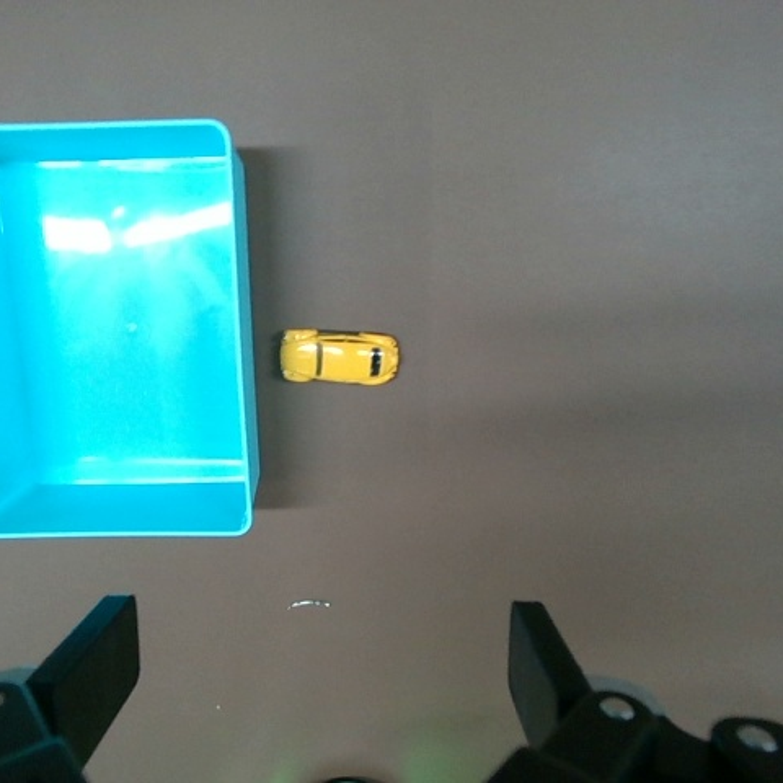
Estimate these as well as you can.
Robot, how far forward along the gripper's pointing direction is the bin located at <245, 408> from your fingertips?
0.357 metres
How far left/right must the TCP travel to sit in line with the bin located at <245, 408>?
0.087 metres to the left
